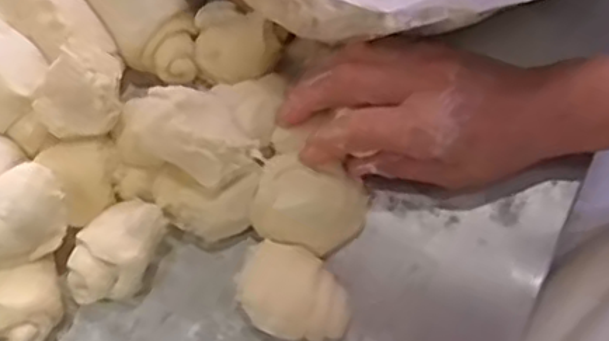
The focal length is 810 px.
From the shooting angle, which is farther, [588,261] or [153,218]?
[588,261]

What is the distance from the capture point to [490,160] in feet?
1.523

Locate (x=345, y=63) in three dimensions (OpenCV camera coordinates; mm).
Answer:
(23, -59, 443)

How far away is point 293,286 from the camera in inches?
18.12

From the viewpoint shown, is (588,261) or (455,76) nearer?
(455,76)

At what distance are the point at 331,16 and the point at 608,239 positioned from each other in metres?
0.231

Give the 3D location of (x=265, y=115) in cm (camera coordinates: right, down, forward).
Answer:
(-2.3, -3.2, 47.2)

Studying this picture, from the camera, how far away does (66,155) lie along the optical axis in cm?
46.3

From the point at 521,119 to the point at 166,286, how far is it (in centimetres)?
23.0

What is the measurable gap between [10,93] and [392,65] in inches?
8.68

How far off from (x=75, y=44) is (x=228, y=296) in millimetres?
173

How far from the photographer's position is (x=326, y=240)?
1.546ft

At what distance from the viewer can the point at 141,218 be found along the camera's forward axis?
45.3 centimetres

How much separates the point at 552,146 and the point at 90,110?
0.264 meters

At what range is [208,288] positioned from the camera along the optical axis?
0.487 metres

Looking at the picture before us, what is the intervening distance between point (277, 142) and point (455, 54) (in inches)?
4.55

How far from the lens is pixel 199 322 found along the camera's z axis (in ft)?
1.589

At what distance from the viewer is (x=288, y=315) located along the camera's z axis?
45.7cm

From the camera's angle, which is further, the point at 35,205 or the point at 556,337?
the point at 556,337

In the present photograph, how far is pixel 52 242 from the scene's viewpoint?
454 millimetres

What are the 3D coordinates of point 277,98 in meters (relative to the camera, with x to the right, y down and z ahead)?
(-0.016, -0.043, 0.479)
